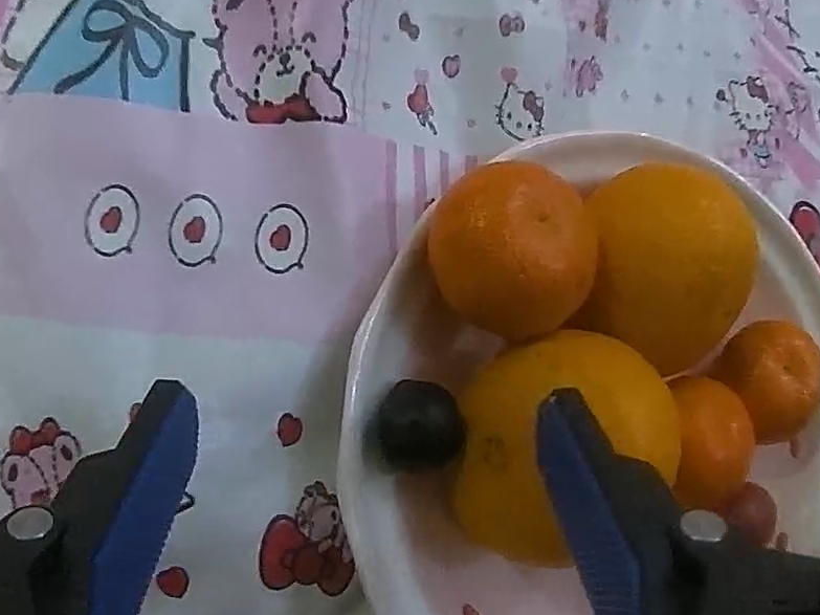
How wide does the hand have to open to take the dark round fruit at (421,427)? Roughly is fine. Reply in plain English.
Close to 22 mm.
Estimate depth: the dark round fruit at (421,427). Roughly is fine. Reply in plain English.
The camera is 148 mm from the dark round fruit at (421,427).
